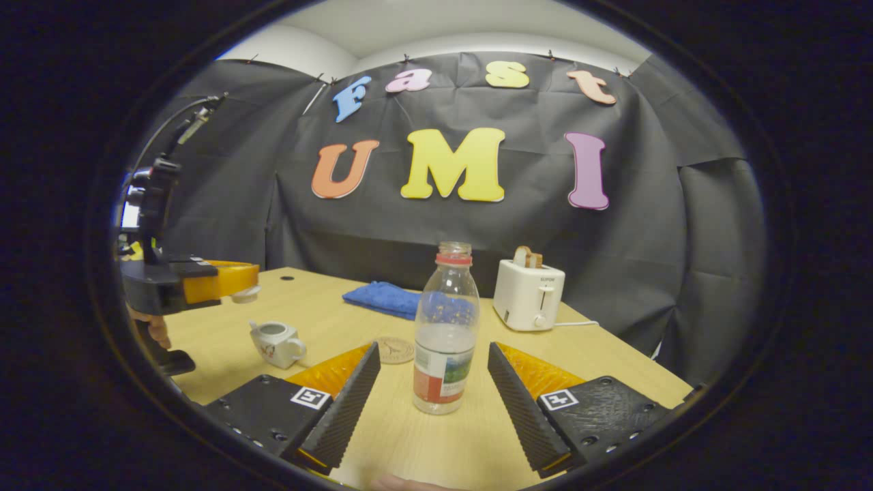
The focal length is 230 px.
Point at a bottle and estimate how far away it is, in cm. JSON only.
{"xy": [447, 316], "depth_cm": 19.3}
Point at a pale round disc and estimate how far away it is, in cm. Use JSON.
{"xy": [395, 348], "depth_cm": 37.4}
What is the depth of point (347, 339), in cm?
38.5
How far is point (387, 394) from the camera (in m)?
0.25
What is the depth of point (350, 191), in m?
0.80
